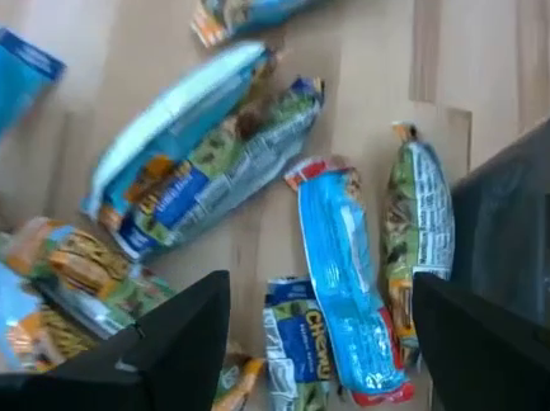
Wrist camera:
Input: gripper to the blue bar at pixel (x=342, y=270): go left or go right?
Output: right
Input: To line the hand up with the bar marked Chewy at pixel (x=294, y=353), how far left or right, and how far up or down?
Output: left by 0.2 inches; down by 2.8 inches
Input: How far forward must the end effector still travel before its fingertips draw even with the bar marked Chewy at pixel (x=294, y=353)?
Output: 2.4 inches
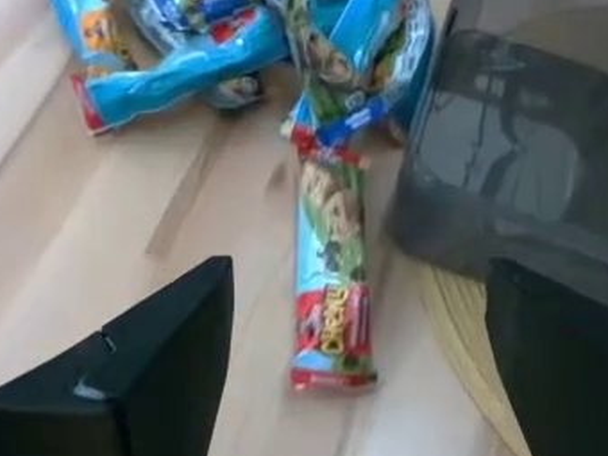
Input: gripper to the Granola Bars at pixel (x=249, y=6): go left or go right?
Output: left
Input: How far forward must the end effector still travel before its fingertips draw even with the trays at pixel (x=571, y=122)?
Output: 9.8 inches
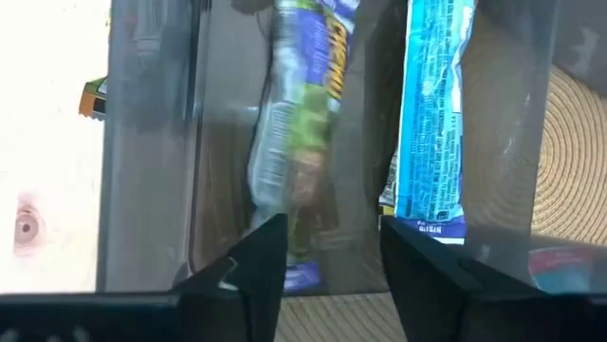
Input: gripper to the purple-green granola bar at pixel (x=299, y=123): go left or go right?
Output: left
Input: How far forward must the end effector still travel before its fingertips draw even with the blue granola bar at pixel (x=432, y=113)?
Output: 1.4 inches
